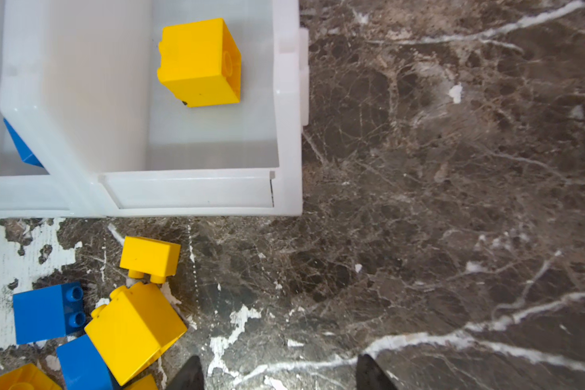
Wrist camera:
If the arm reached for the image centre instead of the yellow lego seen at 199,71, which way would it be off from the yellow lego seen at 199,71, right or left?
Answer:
right
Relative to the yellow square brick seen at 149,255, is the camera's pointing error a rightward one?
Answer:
yes
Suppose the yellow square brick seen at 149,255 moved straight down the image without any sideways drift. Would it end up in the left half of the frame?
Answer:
yes
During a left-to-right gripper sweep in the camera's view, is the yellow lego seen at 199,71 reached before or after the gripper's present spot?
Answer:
before
